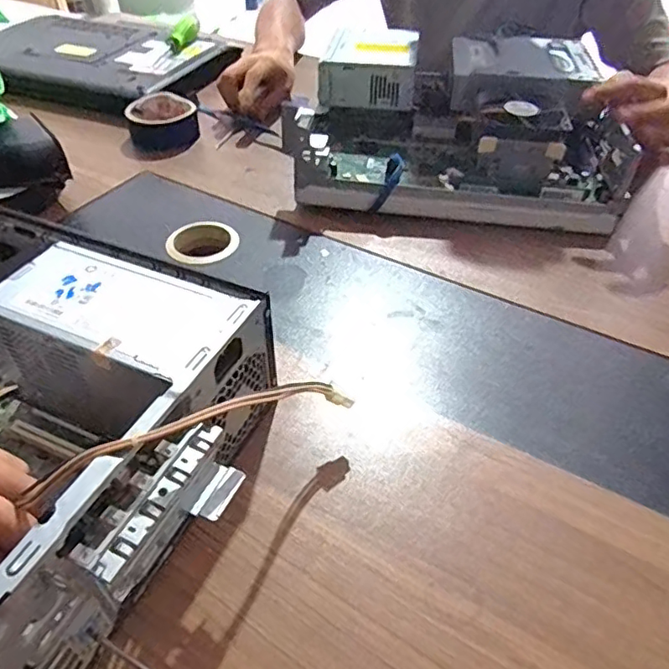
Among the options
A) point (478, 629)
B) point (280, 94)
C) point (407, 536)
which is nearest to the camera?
point (478, 629)

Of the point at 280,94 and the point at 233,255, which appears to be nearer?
the point at 233,255

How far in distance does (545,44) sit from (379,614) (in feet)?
2.460

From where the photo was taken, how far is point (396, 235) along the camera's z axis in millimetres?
575

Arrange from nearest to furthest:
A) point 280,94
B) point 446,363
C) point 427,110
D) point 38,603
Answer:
point 38,603 → point 446,363 → point 427,110 → point 280,94

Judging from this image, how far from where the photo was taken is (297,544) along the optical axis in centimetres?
34.0

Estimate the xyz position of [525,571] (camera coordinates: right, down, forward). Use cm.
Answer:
(11.0, 13.7, 33.0)

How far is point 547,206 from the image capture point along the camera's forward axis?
0.575 m

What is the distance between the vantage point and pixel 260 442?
390 mm

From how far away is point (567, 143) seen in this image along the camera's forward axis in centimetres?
57.9

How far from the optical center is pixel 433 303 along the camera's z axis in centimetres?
50.4

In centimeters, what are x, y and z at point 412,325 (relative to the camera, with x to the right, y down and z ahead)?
(6.6, -0.7, 48.3)

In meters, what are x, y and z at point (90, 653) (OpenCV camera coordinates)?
(-0.122, 0.160, 0.285)

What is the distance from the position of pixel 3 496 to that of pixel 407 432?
0.246 m

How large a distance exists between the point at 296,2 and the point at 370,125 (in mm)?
473

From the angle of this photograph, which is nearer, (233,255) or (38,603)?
(38,603)

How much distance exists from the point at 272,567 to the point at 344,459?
85 millimetres

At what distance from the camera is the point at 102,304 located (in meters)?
0.345

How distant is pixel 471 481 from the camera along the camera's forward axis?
14.65 inches

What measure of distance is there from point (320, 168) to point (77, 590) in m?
0.445

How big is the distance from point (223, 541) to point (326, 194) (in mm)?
369

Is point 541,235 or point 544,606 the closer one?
point 544,606

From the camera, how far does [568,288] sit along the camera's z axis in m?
0.527
